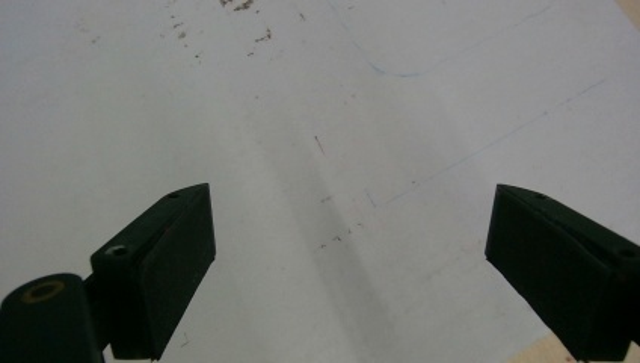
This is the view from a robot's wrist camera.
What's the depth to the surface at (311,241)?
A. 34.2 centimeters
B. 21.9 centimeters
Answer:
B
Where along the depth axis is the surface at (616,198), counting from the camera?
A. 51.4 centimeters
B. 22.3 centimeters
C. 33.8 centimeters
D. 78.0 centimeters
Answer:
B
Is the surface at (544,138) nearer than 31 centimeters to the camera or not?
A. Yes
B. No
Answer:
A
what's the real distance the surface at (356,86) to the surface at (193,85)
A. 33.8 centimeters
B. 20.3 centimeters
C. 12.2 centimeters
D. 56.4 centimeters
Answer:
C
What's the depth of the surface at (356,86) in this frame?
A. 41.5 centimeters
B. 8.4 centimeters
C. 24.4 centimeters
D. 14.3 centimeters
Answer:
C
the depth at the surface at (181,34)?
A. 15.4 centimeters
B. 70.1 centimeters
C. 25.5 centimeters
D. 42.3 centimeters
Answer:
C
